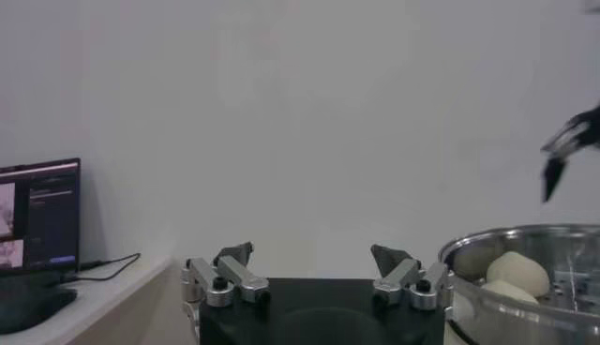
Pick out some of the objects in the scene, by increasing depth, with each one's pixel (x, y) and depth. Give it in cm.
- white bun: [500, 287]; 38.6 cm
- metal steamer pot: [570, 253]; 44.8 cm
- black laptop: [39, 202]; 69.6 cm

